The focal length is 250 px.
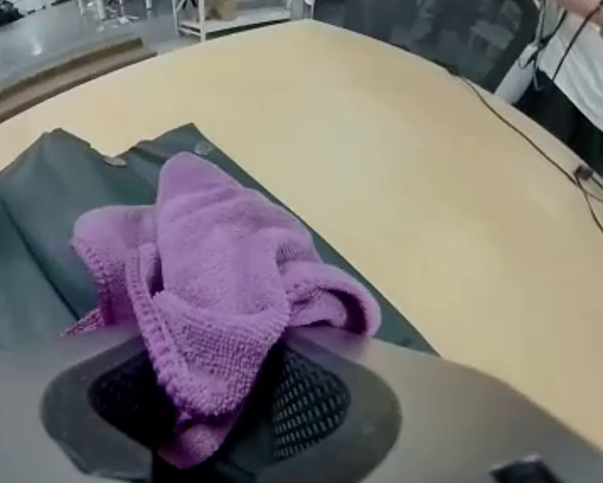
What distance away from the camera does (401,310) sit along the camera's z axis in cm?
18.6

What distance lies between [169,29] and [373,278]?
3640 millimetres

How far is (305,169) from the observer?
24.1cm

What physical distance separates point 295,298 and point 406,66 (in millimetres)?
587

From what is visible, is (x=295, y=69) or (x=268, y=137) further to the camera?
(x=295, y=69)

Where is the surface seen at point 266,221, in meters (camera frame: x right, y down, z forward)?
(-0.016, -0.009, 0.118)

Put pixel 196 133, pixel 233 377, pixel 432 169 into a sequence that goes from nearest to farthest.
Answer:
pixel 233 377
pixel 196 133
pixel 432 169

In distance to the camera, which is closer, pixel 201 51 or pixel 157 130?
pixel 157 130

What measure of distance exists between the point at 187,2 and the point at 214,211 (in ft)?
12.020

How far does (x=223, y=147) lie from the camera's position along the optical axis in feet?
0.771

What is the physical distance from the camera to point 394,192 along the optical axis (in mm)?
248

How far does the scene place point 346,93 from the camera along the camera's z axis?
34.3 cm

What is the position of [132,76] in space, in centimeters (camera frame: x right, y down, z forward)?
(-25.8, -26.1, 28.7)

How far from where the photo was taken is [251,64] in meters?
0.354

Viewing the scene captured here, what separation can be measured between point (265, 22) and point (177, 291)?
4.006 meters

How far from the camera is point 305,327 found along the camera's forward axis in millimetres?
99

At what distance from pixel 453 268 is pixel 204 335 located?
211mm

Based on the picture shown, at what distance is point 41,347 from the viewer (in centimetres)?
4.9

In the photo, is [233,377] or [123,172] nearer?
[233,377]

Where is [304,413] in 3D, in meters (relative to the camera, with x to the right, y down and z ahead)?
(0.004, 0.060, 0.085)

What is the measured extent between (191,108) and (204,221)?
239mm

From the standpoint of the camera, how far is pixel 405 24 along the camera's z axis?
1.753 feet

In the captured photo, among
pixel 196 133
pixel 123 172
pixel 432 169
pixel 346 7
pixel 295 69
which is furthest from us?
pixel 346 7
